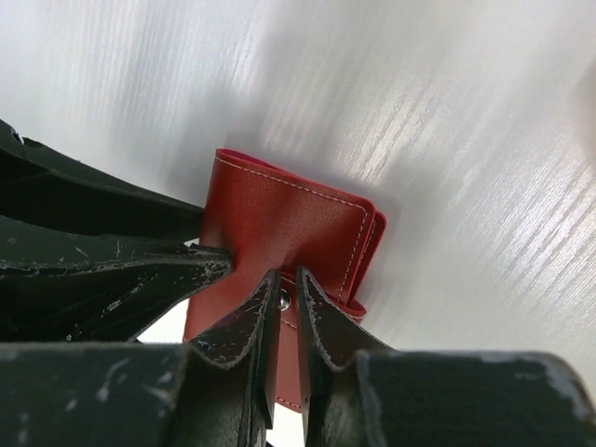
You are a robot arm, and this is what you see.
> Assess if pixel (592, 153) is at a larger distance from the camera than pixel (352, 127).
nope
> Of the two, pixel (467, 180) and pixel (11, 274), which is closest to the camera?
pixel (11, 274)
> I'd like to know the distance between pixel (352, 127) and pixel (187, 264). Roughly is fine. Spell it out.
eighty-four millimetres
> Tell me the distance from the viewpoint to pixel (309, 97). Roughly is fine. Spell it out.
one hundred forty-eight millimetres
